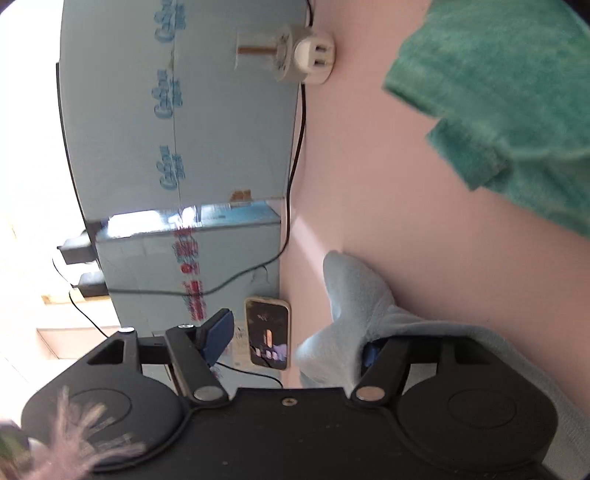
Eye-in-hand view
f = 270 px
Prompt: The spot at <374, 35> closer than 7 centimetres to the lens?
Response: no

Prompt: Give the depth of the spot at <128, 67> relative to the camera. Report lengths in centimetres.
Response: 19.9 centimetres

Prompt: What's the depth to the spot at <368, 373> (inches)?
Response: 2.5 inches

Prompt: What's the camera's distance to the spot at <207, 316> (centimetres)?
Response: 41.4 centimetres

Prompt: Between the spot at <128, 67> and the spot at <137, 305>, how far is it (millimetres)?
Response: 330 millimetres

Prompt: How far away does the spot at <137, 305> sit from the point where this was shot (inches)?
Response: 14.5 inches

